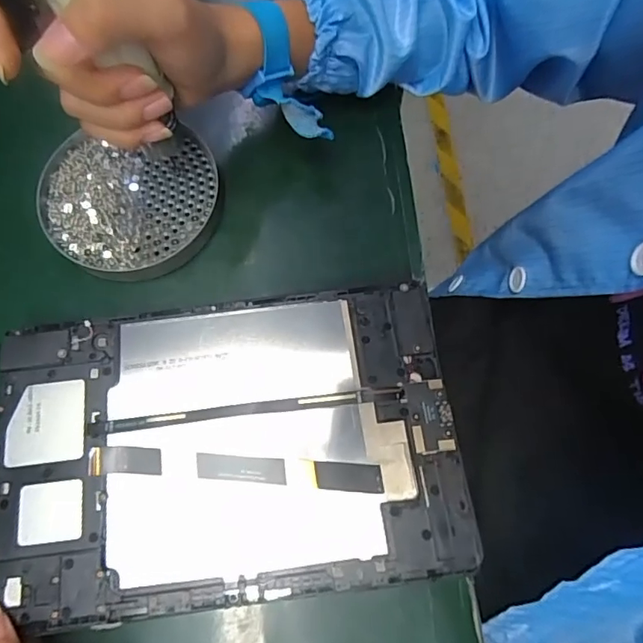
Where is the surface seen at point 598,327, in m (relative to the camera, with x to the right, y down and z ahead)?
(0.214, 0.003, 0.408)

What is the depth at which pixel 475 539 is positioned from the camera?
261 mm

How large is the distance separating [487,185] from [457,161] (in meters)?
0.09

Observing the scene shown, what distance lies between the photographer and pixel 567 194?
353mm

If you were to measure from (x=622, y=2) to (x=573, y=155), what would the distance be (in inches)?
40.10

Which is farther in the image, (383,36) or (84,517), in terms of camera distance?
(383,36)

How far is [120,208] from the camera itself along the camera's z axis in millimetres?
315

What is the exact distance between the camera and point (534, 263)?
38.6 centimetres

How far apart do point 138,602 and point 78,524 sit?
0.157ft

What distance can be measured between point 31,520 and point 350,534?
160 millimetres

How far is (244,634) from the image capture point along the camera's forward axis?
0.27 metres

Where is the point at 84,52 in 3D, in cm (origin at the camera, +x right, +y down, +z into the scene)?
(-9.4, -10.7, 18.7)

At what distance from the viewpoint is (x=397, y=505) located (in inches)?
10.38

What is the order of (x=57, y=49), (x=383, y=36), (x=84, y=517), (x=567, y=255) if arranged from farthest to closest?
(x=567, y=255)
(x=383, y=36)
(x=84, y=517)
(x=57, y=49)

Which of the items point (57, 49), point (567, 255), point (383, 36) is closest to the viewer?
point (57, 49)

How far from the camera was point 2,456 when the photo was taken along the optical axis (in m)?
0.26

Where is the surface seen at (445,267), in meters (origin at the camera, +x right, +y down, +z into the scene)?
(0.279, -0.126, 1.162)

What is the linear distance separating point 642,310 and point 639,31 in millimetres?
157

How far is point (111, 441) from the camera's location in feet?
0.86

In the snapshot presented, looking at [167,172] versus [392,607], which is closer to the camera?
[392,607]

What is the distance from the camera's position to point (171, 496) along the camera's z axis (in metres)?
0.26

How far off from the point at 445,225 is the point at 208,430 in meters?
1.02

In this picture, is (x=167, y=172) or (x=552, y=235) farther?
(x=552, y=235)
